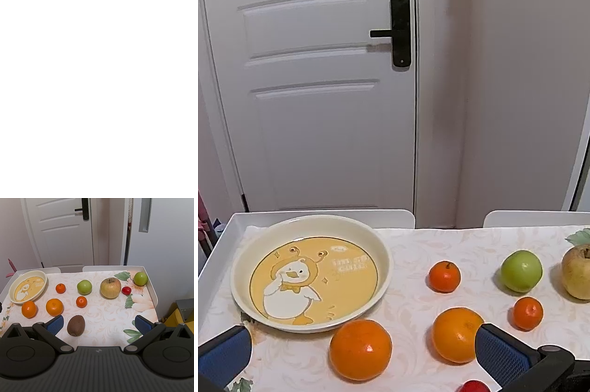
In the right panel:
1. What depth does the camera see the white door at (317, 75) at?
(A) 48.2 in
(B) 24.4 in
(A) 48.2 in
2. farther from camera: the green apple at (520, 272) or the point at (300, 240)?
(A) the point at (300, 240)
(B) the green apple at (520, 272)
(A) the point at (300, 240)
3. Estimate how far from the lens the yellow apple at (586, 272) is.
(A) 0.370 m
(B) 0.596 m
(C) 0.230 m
(A) 0.370 m
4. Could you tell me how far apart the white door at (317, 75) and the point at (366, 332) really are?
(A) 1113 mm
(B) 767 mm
(A) 1113 mm
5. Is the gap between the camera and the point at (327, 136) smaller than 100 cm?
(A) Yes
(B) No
(B) No
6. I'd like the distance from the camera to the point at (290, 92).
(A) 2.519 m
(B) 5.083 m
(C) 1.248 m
(C) 1.248 m
